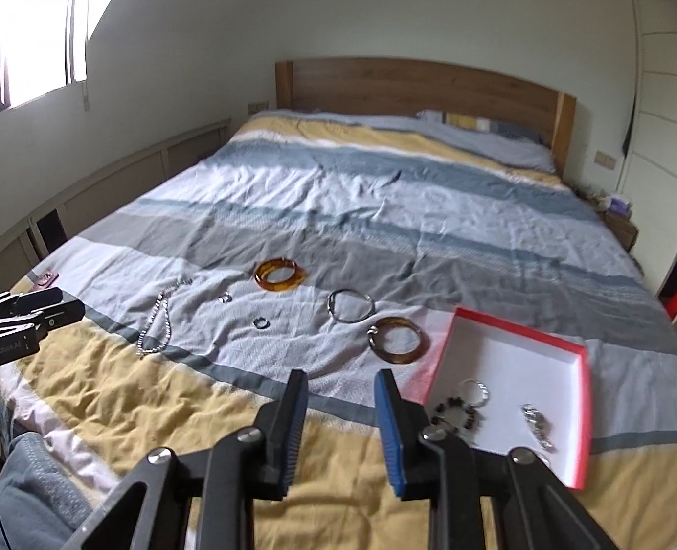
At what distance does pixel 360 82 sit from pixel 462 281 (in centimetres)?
157.3

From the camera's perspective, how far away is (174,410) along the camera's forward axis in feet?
0.937

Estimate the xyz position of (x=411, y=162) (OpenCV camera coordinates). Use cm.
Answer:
(27.5, -43.3, 107.3)

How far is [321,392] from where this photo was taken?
0.321 metres

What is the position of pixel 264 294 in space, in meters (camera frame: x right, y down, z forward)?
(-0.116, 0.030, 0.461)

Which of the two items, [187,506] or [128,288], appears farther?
[128,288]

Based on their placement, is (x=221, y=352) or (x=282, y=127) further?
(x=282, y=127)

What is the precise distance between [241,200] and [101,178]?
3.475ft

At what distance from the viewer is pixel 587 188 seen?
1.375 meters

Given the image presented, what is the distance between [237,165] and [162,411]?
1.008m

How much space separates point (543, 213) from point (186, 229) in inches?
40.05

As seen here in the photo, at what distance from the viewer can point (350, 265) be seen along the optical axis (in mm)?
522

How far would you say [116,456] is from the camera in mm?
223

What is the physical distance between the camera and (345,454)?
0.261 metres

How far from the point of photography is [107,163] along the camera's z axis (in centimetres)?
113.5

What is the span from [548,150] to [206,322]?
1725mm

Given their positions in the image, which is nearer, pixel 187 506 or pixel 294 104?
pixel 187 506

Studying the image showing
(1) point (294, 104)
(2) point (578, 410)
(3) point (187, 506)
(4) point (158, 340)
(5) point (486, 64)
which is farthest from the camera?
(1) point (294, 104)

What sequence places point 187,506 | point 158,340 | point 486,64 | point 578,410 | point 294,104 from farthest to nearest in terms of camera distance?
point 294,104
point 486,64
point 158,340
point 578,410
point 187,506

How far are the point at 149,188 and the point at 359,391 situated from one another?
1748 millimetres

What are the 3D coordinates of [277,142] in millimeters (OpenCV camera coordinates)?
(-283, -622, 1291)

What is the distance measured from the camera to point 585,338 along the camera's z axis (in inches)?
14.19

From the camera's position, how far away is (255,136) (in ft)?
4.360
